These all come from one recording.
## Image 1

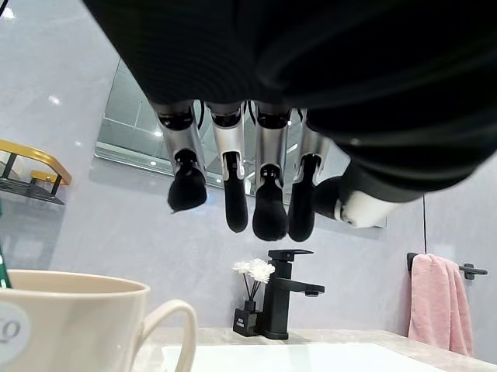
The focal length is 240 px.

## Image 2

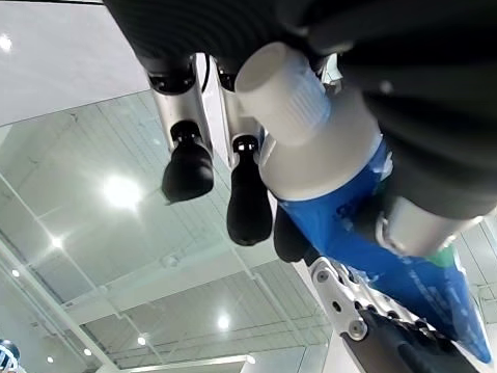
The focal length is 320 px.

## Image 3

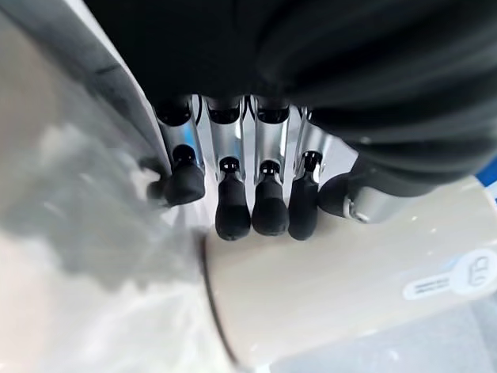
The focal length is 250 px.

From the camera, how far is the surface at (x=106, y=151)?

8.9 cm

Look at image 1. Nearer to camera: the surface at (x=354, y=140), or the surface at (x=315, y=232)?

the surface at (x=354, y=140)

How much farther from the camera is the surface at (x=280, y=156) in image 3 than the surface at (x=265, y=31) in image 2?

6.9 cm

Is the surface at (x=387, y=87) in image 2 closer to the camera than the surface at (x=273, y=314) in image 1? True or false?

true

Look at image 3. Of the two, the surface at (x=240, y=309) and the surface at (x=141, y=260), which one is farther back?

the surface at (x=240, y=309)

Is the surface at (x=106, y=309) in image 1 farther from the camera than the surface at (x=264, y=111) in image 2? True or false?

true

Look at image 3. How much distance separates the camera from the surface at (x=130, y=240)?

9.0 cm

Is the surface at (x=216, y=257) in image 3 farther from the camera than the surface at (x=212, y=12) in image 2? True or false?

true

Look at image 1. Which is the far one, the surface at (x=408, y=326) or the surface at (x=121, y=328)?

the surface at (x=408, y=326)

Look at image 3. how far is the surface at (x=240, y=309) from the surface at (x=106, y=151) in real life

12.0 cm

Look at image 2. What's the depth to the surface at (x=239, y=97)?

9.5 cm

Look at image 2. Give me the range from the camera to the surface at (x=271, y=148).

11.4 cm

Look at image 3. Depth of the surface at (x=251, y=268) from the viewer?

15.4 cm

